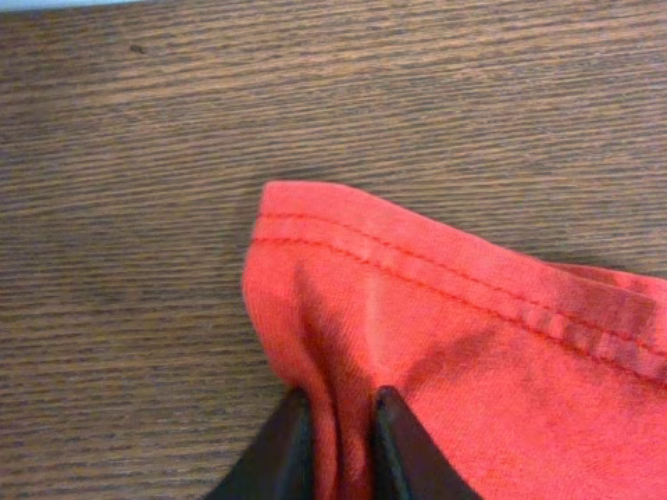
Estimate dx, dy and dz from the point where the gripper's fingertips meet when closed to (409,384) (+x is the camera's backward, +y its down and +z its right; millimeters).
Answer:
(-1, -5, 14)

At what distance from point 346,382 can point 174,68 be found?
90 millimetres

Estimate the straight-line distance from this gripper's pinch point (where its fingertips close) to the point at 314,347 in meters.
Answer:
0.014

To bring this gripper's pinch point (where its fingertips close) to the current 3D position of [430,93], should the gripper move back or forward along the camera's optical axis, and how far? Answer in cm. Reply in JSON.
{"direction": "forward", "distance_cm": 1.9}

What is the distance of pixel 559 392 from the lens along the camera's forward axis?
9.4cm

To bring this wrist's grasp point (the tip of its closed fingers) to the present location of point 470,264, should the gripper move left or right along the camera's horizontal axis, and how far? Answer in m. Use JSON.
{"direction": "right", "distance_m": 0.028}

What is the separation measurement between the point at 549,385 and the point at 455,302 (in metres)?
0.026

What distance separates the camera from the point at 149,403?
4.02 inches

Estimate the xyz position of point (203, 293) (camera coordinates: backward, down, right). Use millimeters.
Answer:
(-106, 10, -30)

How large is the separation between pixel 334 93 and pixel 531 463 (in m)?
0.097

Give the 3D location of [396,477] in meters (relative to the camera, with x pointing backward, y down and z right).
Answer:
(-0.064, 0.032, 0.009)

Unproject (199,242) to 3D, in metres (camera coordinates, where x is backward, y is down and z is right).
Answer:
(-0.109, -0.002, -0.032)

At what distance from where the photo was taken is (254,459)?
0.065 m

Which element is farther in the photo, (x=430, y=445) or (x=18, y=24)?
(x=18, y=24)

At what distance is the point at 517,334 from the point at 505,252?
0.060 feet

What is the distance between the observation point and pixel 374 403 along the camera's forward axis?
0.295 feet

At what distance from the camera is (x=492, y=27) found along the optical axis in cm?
11.7

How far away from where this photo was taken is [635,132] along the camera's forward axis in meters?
0.110

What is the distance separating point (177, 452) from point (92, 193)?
0.212 ft

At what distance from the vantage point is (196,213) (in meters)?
0.110

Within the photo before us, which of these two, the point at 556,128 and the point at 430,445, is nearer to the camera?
the point at 430,445

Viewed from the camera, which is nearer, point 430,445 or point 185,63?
point 430,445

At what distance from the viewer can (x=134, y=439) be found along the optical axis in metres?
0.101

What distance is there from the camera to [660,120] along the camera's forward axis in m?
0.110
